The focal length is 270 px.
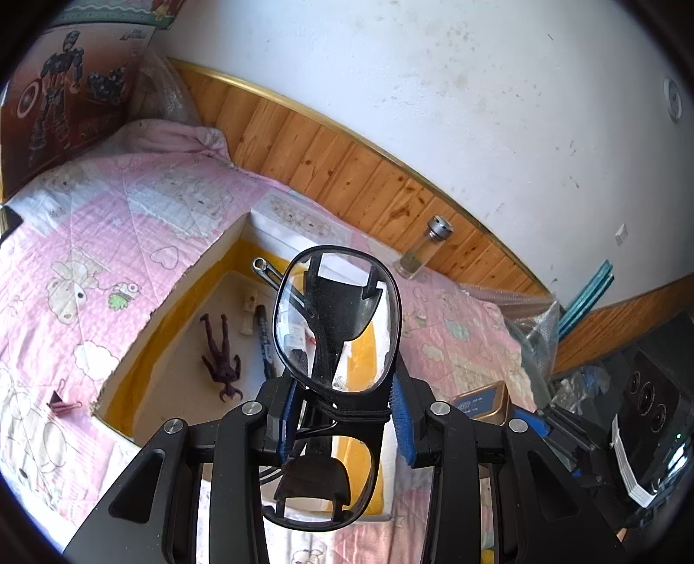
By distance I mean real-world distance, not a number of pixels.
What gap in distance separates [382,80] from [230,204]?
0.477m

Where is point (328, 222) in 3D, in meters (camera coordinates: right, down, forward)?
(-0.041, -0.174, 0.699)

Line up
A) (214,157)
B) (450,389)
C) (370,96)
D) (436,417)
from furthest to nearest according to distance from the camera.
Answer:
(214,157) > (370,96) > (450,389) > (436,417)

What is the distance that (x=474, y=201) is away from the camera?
2.348 feet

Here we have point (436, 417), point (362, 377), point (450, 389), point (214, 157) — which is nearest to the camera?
point (436, 417)

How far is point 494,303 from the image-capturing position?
3.107 ft

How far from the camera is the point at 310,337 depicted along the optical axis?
0.327 ft

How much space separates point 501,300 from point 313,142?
2.901 ft

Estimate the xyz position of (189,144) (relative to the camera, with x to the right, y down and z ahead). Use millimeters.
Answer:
(-396, -369, 534)

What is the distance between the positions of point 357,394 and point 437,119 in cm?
71.9

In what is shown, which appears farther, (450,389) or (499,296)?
(499,296)

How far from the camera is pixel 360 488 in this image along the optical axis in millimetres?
90

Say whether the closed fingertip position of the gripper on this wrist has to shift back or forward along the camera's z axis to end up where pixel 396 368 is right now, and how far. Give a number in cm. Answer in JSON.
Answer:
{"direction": "back", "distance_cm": 3.0}

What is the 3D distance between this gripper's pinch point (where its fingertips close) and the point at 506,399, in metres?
0.110

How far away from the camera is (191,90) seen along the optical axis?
49.3cm

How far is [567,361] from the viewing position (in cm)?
131.7

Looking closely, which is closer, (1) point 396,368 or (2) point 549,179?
(1) point 396,368

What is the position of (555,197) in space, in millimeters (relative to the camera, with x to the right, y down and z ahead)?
(728, -312, 667)

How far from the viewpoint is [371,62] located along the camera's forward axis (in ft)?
1.582

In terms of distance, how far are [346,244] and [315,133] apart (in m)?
0.303

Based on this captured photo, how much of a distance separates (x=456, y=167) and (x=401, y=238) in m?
0.278

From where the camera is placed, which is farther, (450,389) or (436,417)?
(450,389)

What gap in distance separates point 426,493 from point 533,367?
843 millimetres

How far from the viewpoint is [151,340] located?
18.0 cm

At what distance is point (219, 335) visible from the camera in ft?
1.026

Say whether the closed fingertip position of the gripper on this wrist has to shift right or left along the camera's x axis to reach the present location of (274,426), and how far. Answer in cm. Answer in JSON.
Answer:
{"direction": "left", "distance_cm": 2.0}

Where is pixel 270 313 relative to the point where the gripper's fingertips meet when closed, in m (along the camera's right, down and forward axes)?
(-0.109, 0.003, 0.256)
